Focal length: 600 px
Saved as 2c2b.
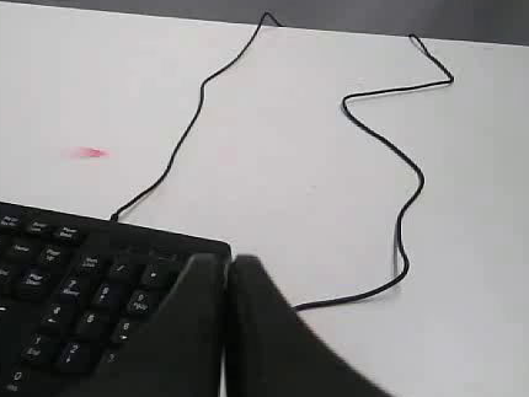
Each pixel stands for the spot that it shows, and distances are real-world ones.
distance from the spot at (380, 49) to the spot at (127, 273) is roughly 41.3 centimetres
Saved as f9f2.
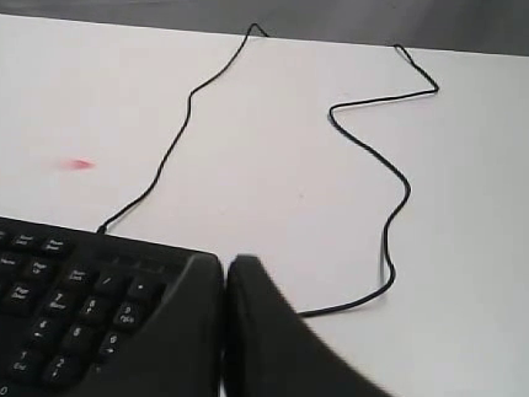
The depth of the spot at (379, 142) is 51.1 centimetres.
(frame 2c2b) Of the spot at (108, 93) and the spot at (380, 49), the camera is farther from the spot at (380, 49).
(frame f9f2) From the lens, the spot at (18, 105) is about 53.5 centimetres away.
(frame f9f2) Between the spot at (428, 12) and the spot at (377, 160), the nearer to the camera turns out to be the spot at (377, 160).
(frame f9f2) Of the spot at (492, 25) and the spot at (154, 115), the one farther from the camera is the spot at (492, 25).
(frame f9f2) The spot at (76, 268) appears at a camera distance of 33.8 centimetres.
